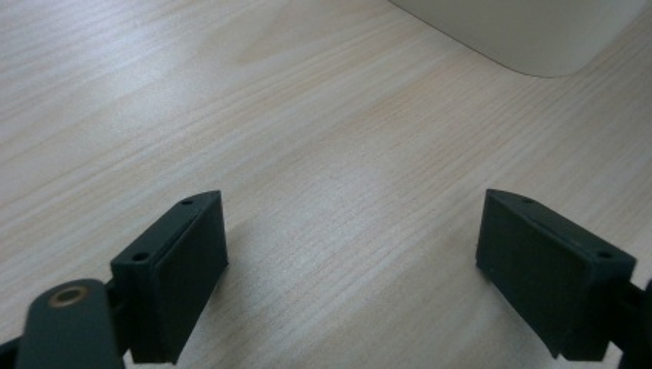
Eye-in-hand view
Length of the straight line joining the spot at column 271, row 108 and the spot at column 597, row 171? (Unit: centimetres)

12.1 cm

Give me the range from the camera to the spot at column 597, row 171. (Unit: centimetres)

11.7 cm

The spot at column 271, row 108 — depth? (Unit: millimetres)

130 mm

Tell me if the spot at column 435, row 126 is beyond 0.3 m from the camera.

no

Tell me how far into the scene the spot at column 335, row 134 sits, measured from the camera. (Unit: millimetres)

124 mm

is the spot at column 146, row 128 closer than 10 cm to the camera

no

